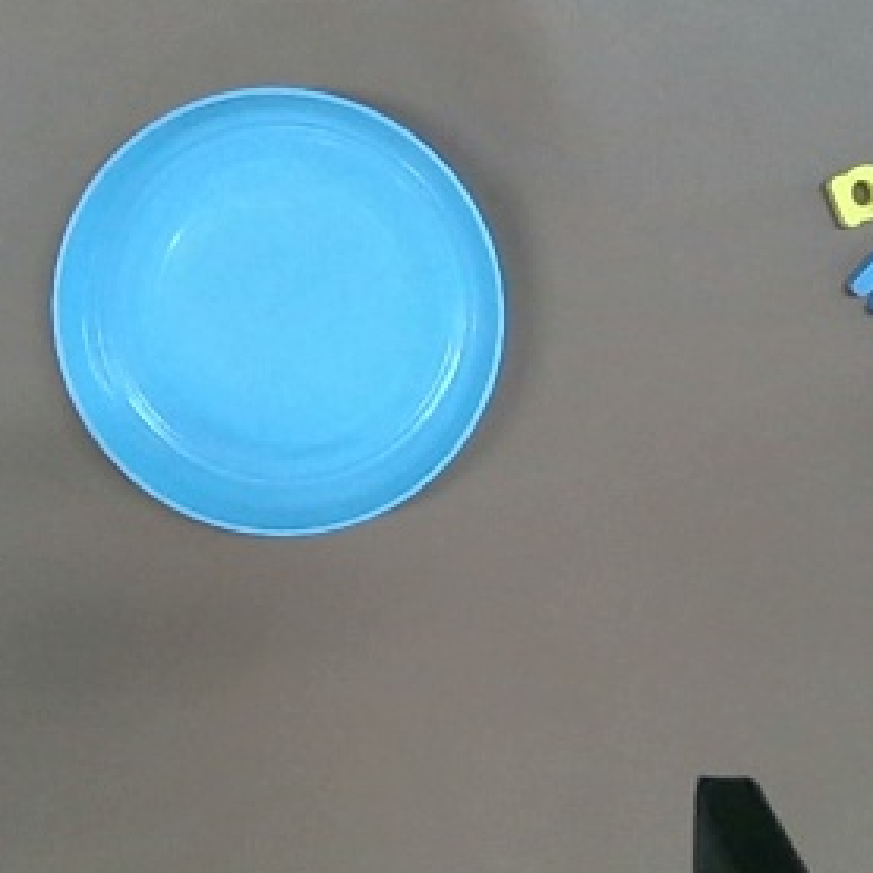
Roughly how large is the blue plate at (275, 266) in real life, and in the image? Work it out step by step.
Actual size ≈ 19.6 cm
Edges: (55, 312), (502, 312)
Apparent size = 502 − 55 = 447 px
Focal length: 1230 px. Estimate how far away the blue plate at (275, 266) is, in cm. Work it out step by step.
Distance = focal length × actual size / apparent size = 1230 × 19.6 / 447 = 53.9 cm
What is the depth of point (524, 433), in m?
0.57
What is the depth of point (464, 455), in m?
0.57
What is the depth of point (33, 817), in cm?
60.1
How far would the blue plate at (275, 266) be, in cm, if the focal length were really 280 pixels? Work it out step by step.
Distance = focal length × actual size / apparent size = 280 × 19.6 / 447 = 12.3 cm
